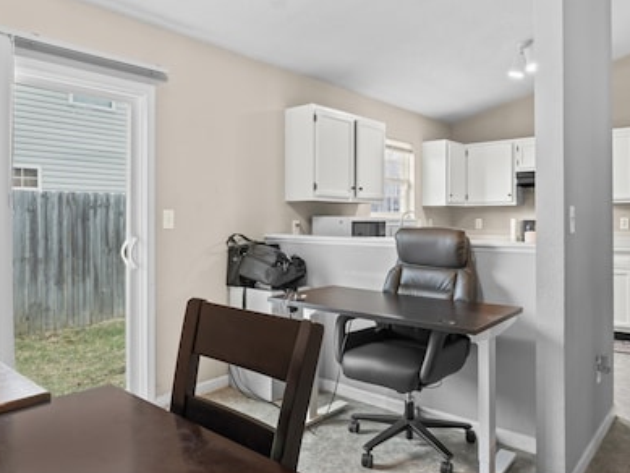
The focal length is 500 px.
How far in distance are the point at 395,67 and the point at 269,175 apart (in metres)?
1.60

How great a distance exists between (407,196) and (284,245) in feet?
8.29

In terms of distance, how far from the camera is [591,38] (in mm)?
2554

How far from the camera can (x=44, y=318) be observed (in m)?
2.82

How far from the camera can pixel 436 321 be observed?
211 centimetres

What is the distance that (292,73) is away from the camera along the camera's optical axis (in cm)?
411

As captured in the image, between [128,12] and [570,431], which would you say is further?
[128,12]

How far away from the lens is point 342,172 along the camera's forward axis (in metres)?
4.13

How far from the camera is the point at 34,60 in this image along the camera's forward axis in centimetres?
256

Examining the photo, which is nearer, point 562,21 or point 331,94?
point 562,21

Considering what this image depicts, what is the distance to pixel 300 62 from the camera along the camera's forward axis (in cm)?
397

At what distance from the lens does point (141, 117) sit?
3078 millimetres

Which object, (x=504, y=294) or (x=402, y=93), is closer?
(x=504, y=294)

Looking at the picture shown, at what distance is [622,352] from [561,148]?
3235 mm

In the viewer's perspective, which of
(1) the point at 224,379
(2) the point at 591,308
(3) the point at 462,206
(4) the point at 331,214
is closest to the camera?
(2) the point at 591,308

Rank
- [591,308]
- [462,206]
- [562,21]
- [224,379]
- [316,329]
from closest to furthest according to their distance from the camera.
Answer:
[316,329] < [562,21] < [591,308] < [224,379] < [462,206]

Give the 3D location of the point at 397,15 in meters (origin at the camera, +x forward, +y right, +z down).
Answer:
(3.55, 0.60, -1.61)

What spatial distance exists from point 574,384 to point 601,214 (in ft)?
3.40

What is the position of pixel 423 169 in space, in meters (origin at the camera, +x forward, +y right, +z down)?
(5.93, 1.31, -0.81)

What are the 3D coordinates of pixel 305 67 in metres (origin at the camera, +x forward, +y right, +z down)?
(4.07, -0.08, -1.41)

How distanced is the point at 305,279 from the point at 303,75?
71.3 inches

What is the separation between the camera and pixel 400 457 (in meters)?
2.54

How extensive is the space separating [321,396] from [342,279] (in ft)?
2.57
